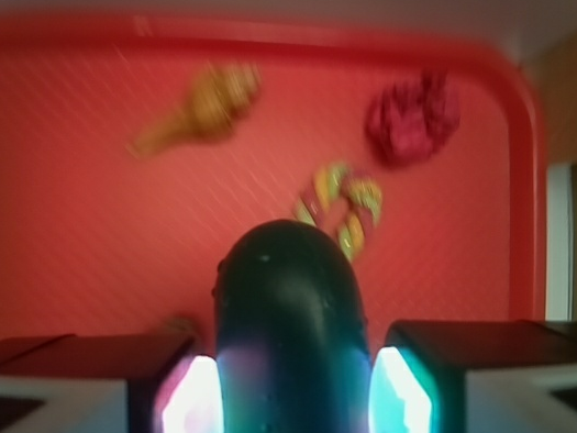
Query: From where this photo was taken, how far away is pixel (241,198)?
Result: approximately 8.4 in
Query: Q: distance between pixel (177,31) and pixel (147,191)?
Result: approximately 3.7 in
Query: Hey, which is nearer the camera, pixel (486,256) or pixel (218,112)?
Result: pixel (218,112)
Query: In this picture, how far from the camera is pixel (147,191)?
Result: approximately 8.1 in
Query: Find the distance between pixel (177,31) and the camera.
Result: approximately 8.0 in
